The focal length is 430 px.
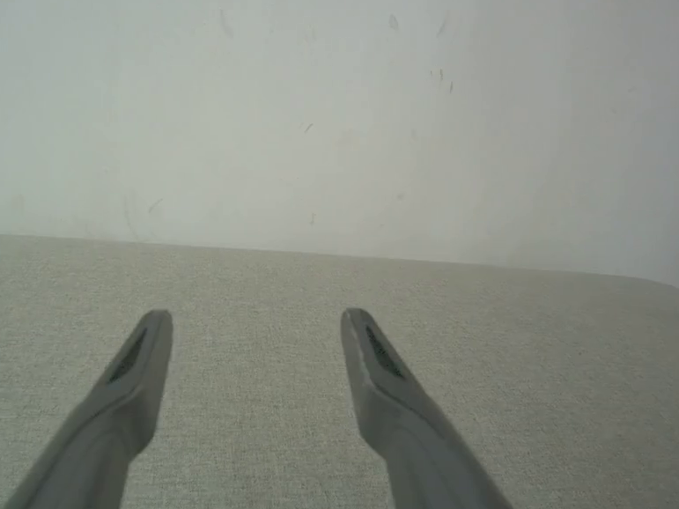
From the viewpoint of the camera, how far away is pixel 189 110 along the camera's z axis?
0.525 meters

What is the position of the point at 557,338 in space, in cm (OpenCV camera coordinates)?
(18.7, 7.4, 40.7)

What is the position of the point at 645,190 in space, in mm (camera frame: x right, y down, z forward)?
(482, -101, 757)

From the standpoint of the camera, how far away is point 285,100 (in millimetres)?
550

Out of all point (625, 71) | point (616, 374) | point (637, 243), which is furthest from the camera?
point (637, 243)

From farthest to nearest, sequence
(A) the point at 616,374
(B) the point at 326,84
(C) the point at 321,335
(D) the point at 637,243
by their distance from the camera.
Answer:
(D) the point at 637,243 → (B) the point at 326,84 → (A) the point at 616,374 → (C) the point at 321,335

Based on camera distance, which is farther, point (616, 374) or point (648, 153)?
point (648, 153)

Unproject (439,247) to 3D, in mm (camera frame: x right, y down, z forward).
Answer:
(154, -11, 716)

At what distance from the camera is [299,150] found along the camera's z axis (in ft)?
1.921

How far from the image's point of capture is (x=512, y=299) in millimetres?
467

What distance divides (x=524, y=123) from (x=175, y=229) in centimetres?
51.0

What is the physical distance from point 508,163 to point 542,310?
0.289 meters

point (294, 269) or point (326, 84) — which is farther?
point (326, 84)

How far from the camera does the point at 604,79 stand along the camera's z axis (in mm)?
646

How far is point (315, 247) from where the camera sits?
661 mm

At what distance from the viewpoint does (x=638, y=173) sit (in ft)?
2.421

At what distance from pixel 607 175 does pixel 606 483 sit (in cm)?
57.7

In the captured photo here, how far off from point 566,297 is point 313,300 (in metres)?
0.297

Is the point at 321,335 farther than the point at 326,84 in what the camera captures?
No

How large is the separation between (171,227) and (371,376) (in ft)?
1.858

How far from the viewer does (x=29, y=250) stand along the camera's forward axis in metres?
0.382

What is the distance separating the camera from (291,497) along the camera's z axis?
0.695ft

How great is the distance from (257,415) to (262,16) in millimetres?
448
